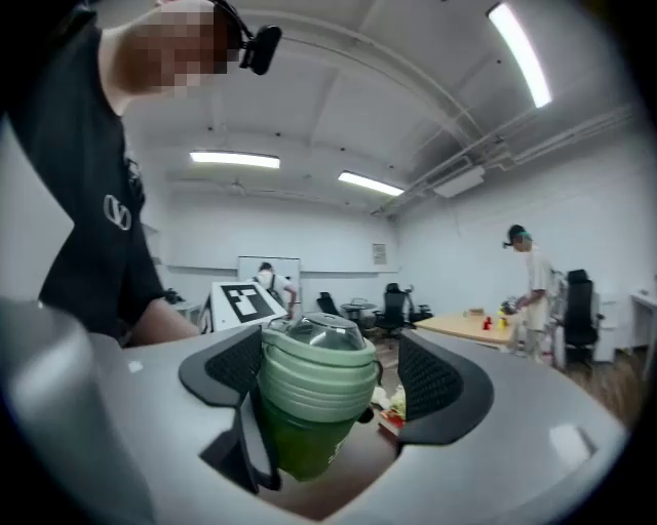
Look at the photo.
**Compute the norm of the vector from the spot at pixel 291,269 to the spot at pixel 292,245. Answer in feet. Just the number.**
1.7

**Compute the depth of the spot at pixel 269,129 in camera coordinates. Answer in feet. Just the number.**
6.3

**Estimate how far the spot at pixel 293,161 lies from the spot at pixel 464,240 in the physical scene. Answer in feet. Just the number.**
12.1

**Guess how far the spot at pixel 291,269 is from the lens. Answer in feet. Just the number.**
10.5

